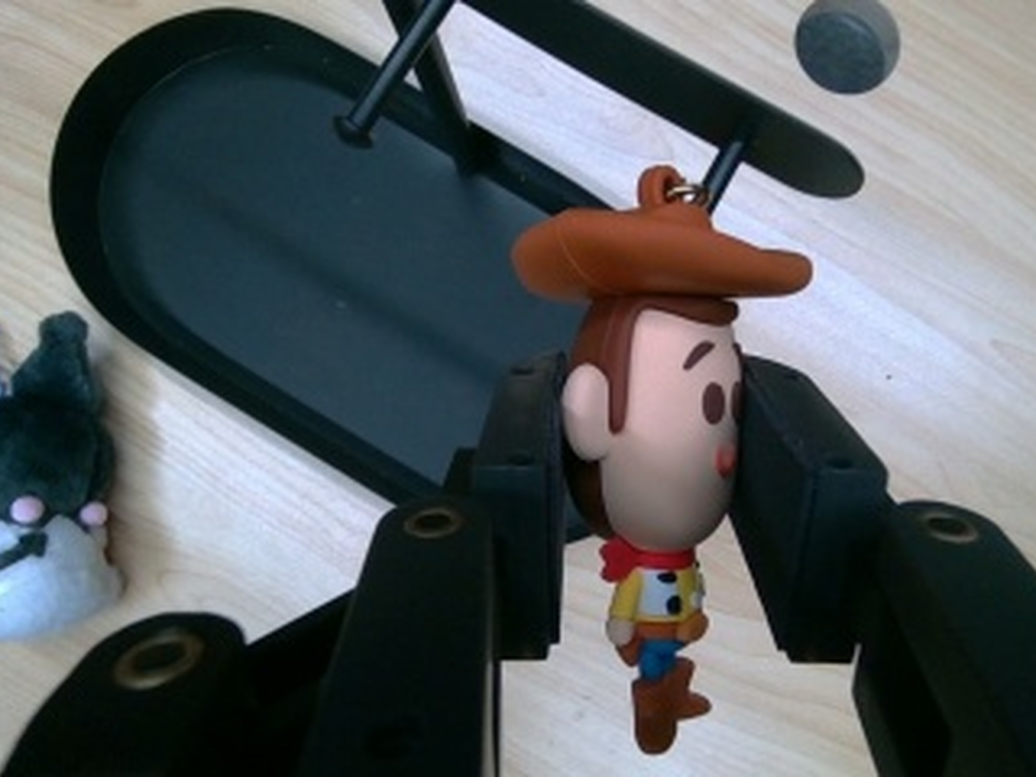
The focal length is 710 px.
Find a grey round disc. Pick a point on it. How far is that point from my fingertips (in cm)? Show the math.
Where the fingertips would meet: pixel (646, 429), depth: about 11.2 cm
Grey round disc: pixel (846, 40), depth: about 33.1 cm
Forward = object depth - fingertip depth = 33.1 - 11.2 = 21.9 cm
Right of the fingertips: about 11.2 cm
Down from the fingertips: about -17.1 cm
Straight-line distance = sqrt(forward^2 + right^2 + down^2) = sqrt(21.9^2 + 11.2^2 + (-17.1)^2) = 30.0 cm
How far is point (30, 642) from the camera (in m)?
0.318
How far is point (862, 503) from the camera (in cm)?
7.4
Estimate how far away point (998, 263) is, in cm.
32.8
